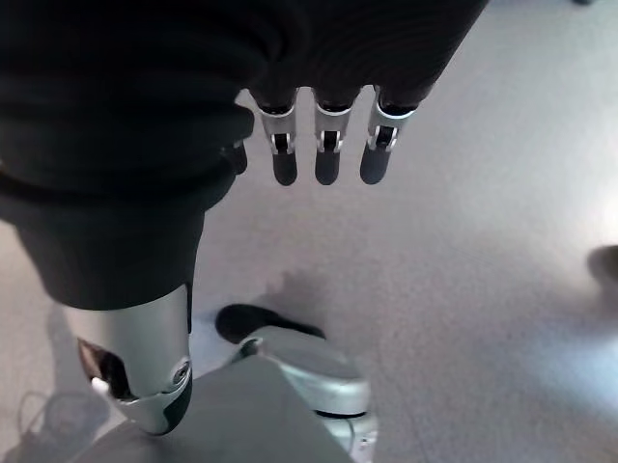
<question>The spot at [344, 302] or the spot at [156, 426]: which one is farther away from the camera? Reply in plain English.</question>
<answer>Between the spot at [344, 302] and the spot at [156, 426], the more distant from the lens is the spot at [344, 302].</answer>
<question>The spot at [210, 200] or the spot at [453, 148]: which one is farther away from the camera? Reply in plain English.</question>
<answer>Between the spot at [210, 200] and the spot at [453, 148], the more distant from the lens is the spot at [453, 148].</answer>
<question>The spot at [477, 443] or the spot at [520, 157]: which one is farther away from the camera? Reply in plain English.</question>
<answer>Between the spot at [477, 443] and the spot at [520, 157], the more distant from the lens is the spot at [520, 157].</answer>
<question>I'd like the distance from the camera to the spot at [398, 344]. Reply in plain English.</question>
<answer>The camera sees the spot at [398, 344] at a depth of 22.6in.</answer>
